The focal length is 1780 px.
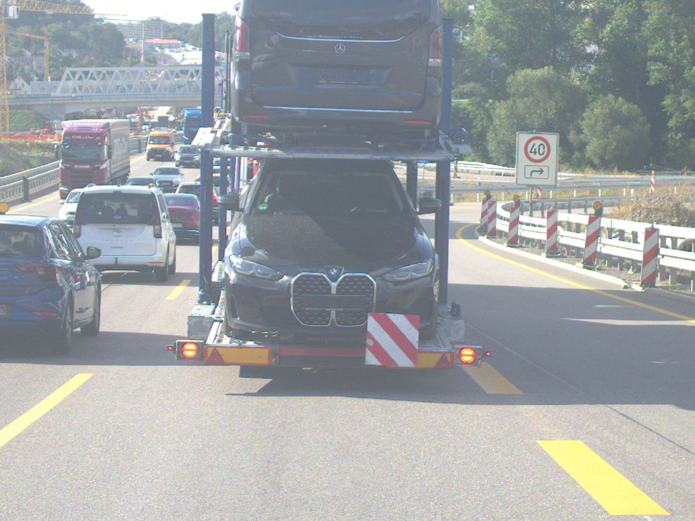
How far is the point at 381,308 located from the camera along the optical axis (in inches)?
568

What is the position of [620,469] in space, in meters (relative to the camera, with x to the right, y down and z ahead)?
(1.64, 1.25, 10.72)

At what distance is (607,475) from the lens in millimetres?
10451

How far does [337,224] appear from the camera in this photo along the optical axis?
1502cm

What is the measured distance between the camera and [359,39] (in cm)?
1495

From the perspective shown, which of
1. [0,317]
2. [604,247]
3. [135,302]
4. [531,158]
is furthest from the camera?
[531,158]

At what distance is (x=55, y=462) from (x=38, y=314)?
6.58 metres

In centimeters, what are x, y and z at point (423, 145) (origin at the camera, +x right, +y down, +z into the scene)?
(69, -103, 1600)

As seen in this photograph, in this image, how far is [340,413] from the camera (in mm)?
13550

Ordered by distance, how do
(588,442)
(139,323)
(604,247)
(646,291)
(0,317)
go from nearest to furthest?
1. (588,442)
2. (0,317)
3. (139,323)
4. (646,291)
5. (604,247)

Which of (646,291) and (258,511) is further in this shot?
(646,291)

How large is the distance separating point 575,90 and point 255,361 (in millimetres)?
39651

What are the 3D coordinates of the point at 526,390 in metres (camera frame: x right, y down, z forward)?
(1.54, 1.11, 15.29)

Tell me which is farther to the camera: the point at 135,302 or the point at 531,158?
the point at 531,158

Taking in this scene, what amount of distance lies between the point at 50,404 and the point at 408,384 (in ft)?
10.2

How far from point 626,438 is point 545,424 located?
856 mm

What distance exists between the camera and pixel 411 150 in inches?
618

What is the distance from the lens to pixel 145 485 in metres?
10.00

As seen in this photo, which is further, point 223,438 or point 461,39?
point 461,39

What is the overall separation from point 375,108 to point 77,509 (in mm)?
6570

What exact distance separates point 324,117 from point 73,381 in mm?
3293

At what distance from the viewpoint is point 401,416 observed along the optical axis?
13.6 meters

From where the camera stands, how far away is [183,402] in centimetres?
1414
